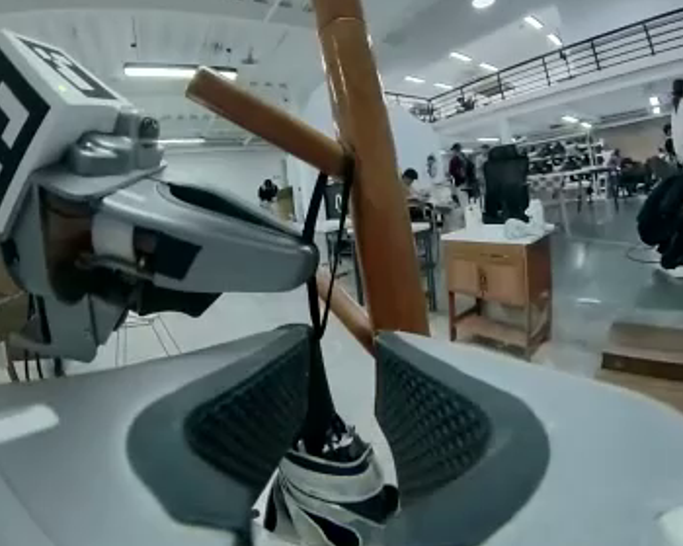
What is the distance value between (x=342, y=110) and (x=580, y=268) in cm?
281.5

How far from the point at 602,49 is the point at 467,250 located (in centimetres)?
649.5

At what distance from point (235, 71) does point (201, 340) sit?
2.641 meters

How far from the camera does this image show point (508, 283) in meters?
1.570

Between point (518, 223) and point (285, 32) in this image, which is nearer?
point (518, 223)

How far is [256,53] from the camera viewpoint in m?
2.569

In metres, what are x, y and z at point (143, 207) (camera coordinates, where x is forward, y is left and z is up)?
(0.112, 0.086, 0.024)

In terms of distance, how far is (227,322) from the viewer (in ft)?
9.480

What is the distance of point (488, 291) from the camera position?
169.2cm

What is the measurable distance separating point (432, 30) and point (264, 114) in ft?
22.040

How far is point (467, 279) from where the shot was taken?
179.9 centimetres

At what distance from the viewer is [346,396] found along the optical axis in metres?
1.712

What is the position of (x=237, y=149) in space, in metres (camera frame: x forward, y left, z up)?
(4.676, 1.859, 2.098)

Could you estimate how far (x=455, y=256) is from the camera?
71.36 inches

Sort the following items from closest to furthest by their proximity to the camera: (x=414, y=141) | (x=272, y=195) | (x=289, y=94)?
(x=289, y=94) < (x=272, y=195) < (x=414, y=141)

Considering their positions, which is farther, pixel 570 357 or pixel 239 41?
pixel 239 41

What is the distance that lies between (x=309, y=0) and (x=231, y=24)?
78.1 cm

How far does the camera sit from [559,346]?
169.1cm

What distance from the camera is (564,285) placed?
1.909 meters

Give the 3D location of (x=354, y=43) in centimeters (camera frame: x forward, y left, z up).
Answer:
(13.3, -0.8, 12.7)

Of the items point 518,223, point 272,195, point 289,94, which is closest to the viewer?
point 518,223

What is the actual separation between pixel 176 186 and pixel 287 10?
109.10 inches

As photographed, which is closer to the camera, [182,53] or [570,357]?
[570,357]
